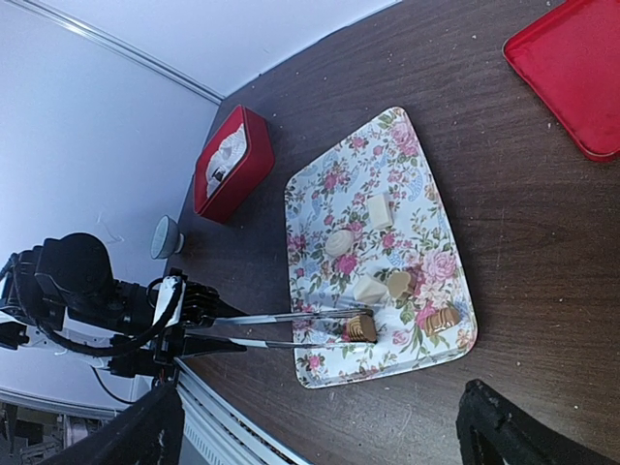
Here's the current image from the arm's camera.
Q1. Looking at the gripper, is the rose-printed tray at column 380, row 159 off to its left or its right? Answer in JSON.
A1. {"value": "right"}

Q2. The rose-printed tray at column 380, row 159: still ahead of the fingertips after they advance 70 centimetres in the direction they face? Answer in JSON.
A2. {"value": false}

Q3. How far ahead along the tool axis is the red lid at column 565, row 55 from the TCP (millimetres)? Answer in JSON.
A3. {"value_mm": 230}

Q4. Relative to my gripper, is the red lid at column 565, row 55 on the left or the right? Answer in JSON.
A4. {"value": "right"}

